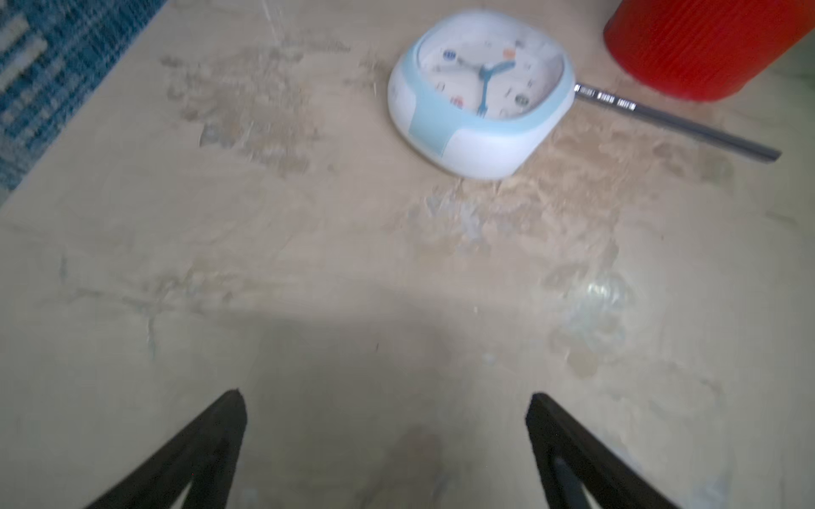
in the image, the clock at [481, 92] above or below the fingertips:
above
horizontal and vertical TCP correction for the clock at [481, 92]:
right: 4.6 centimetres and up: 8.9 centimetres
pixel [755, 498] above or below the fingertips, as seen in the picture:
below
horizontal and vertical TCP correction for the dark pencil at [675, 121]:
right: 19.3 centimetres and up: 7.2 centimetres
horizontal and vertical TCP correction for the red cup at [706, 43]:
right: 19.5 centimetres and up: 11.4 centimetres
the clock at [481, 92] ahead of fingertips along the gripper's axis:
11.1 centimetres
